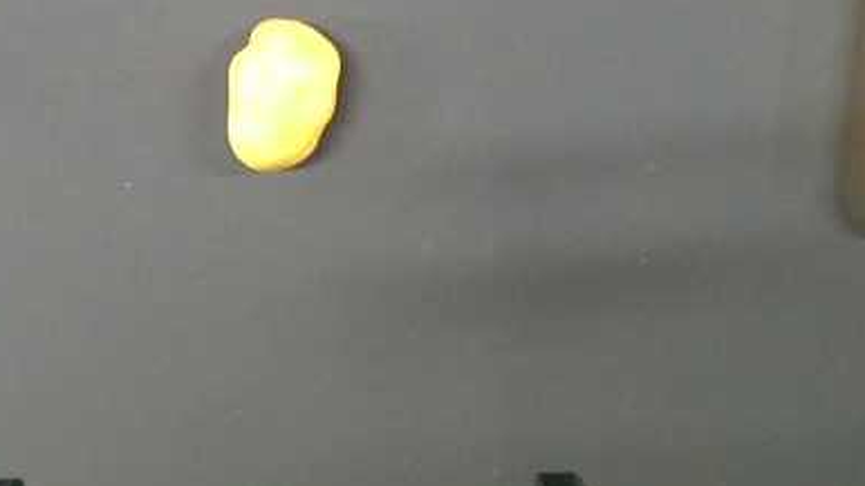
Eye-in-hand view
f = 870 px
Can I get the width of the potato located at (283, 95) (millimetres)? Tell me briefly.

Edge to edge, the potato located at (283, 95) spans 66 millimetres.

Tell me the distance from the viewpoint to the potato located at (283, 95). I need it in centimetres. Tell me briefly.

The camera is separated from the potato located at (283, 95) by 49.9 centimetres.

